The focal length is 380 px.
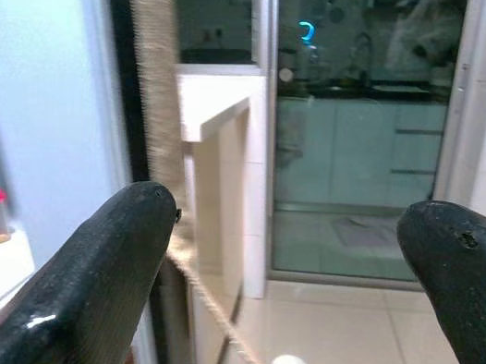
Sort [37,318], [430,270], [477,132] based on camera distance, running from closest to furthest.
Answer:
[37,318], [430,270], [477,132]

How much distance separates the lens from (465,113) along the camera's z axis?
3.424 feet

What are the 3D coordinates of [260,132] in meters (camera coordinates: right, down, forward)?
(0.054, -0.152, 1.149)

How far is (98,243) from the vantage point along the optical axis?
6.8cm

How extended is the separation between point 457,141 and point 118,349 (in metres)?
1.234

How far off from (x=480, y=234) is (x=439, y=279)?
16mm

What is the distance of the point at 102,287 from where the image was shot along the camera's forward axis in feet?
0.209

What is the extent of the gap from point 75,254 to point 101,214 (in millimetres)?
14

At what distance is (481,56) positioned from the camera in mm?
971

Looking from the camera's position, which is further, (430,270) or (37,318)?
(430,270)

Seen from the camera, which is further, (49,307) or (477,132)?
(477,132)

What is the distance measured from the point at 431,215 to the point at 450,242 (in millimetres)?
11

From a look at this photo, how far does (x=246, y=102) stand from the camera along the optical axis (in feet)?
3.555

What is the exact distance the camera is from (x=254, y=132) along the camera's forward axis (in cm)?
115.2

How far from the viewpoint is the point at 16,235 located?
50.2 cm

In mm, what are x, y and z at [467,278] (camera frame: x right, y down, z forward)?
(44, 19, 71)

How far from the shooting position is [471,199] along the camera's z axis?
1.044 meters

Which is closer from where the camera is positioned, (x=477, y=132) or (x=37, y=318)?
(x=37, y=318)

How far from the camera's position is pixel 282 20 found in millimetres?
1150

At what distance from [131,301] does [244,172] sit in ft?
3.663

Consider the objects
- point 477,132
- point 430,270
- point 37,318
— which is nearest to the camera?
point 37,318

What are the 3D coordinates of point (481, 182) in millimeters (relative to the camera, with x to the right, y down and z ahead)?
(668, 1, 1017)

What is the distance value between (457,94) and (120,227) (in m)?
1.214
